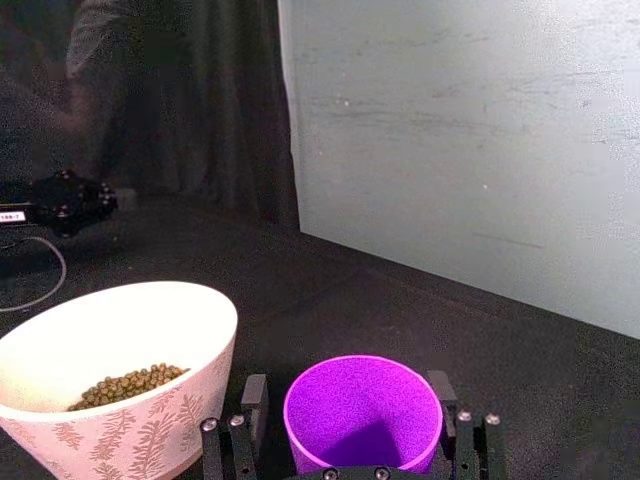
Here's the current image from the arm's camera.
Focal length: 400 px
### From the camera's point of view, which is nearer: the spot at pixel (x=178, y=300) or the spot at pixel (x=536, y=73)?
The spot at pixel (x=178, y=300).

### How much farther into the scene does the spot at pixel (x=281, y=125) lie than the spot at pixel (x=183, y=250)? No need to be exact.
Approximately 34 cm.

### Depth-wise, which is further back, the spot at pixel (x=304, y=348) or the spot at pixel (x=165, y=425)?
The spot at pixel (x=304, y=348).

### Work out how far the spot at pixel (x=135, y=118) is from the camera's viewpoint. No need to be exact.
Approximately 78 cm.

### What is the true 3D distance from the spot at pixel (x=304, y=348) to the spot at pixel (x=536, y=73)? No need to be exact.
Approximately 52 cm.

